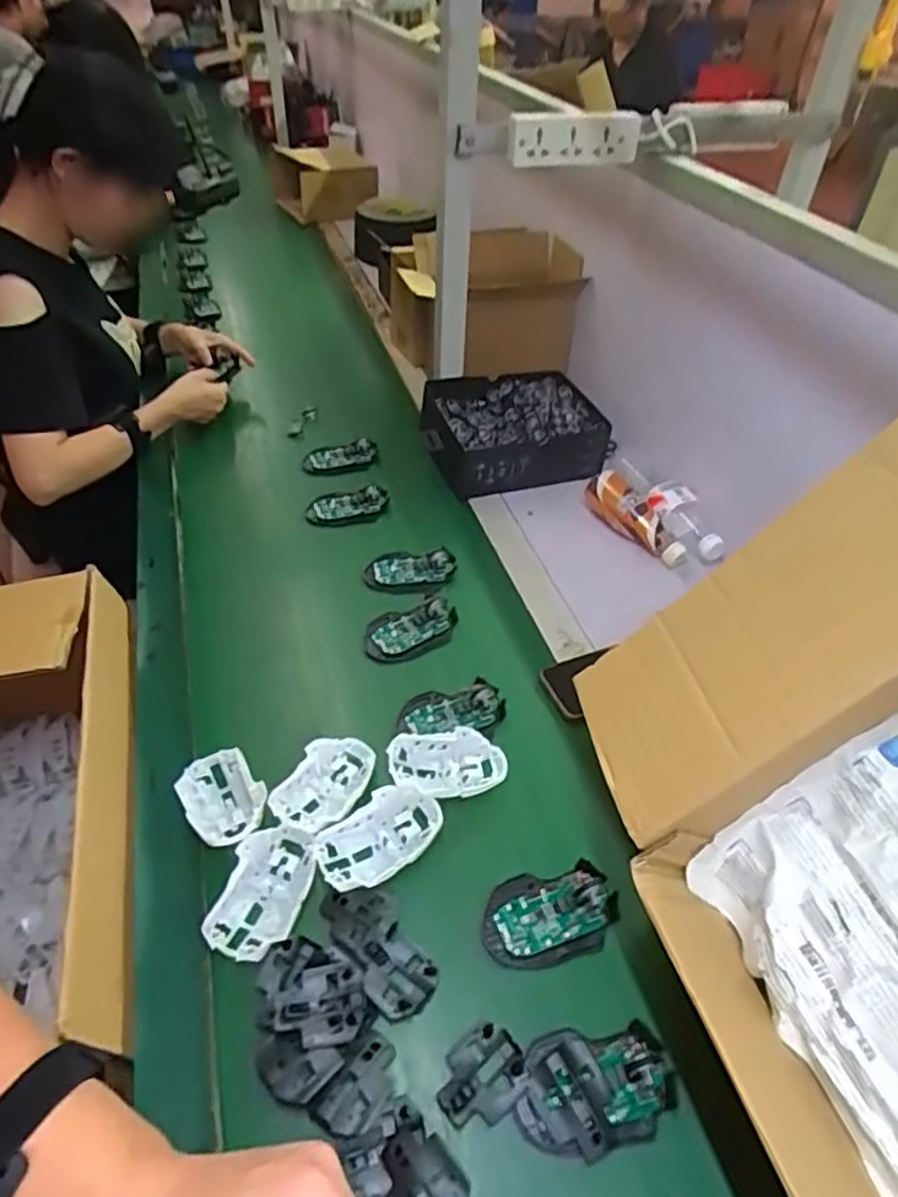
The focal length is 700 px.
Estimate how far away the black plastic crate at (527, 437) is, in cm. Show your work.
Opposite edges: (426, 443), (610, 423)
Actual size ≈ 28.1 cm
Apparent size = √((610 - 426)² + (443 - 423)²) = 185 px
Distance = focal length × actual size / apparent size = 700 × 28.1 / 185 = 106.3 cm
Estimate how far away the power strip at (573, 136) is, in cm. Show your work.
Opposite edges: (506, 142), (640, 137)
Actual size ≈ 16.5 cm
Apparent size = √((640 - 506)² + (142 - 137)²) = 134 px
Distance = focal length × actual size / apparent size = 700 × 16.5 / 134 = 86.2 cm
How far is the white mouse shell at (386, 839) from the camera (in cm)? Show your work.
Opposite edges: (324, 881), (433, 797)
Actual size ≈ 12.1 cm
Apparent size = √((433 - 324)² + (881 - 797)²) = 138 px
Distance = focal length × actual size / apparent size = 700 × 12.1 / 138 = 61.4 cm
